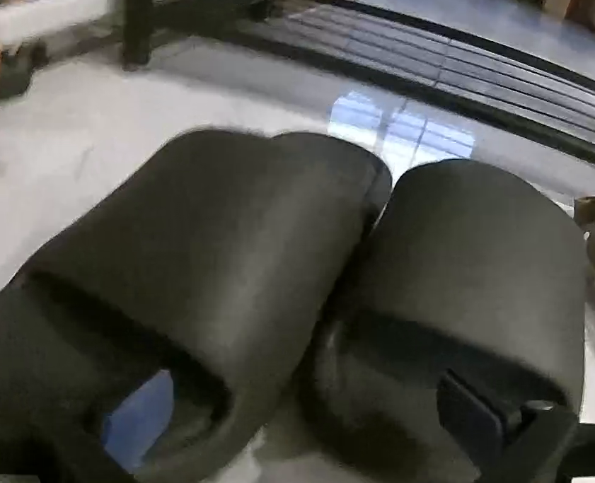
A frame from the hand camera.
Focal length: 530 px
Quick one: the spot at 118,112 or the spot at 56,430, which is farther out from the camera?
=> The spot at 118,112 is further away.
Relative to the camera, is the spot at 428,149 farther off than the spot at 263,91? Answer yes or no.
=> no
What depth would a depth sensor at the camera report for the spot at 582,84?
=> 63.3 cm from the camera.
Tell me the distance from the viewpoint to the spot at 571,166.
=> Estimated at 42.2 cm.
